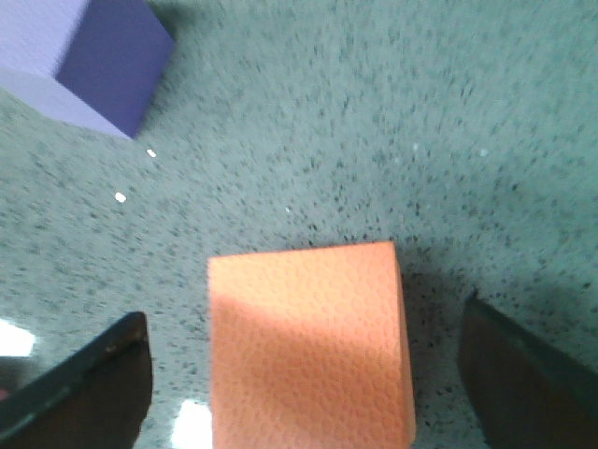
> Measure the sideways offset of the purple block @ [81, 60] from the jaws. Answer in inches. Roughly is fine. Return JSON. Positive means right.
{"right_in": -4}
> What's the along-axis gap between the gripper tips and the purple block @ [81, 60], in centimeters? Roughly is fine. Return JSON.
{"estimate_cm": 11}
